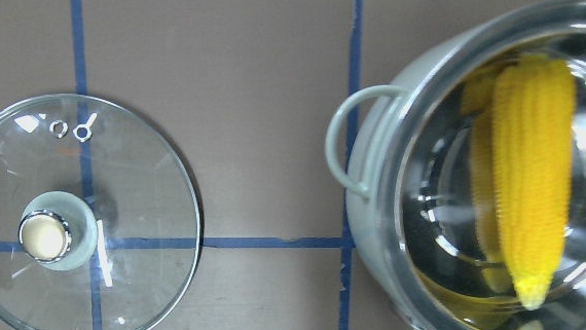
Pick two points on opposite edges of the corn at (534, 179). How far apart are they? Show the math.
Actual span ≈ 18.4 cm
Opposite edges: (534, 56), (534, 308)
Span in pixels = 308 − 56 = 252 px
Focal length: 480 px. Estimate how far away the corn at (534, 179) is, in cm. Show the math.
Distance from the camera = focal length × actual span / span in pixels = 480 × 18.4 / 252 = 35.0 cm
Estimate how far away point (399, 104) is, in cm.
30.0
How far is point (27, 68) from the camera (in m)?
0.421
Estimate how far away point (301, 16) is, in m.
0.404
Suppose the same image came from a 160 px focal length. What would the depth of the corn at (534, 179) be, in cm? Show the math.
Distance from the camera = focal length × actual span / span in pixels = 160 × 18.4 / 252 = 11.7 cm
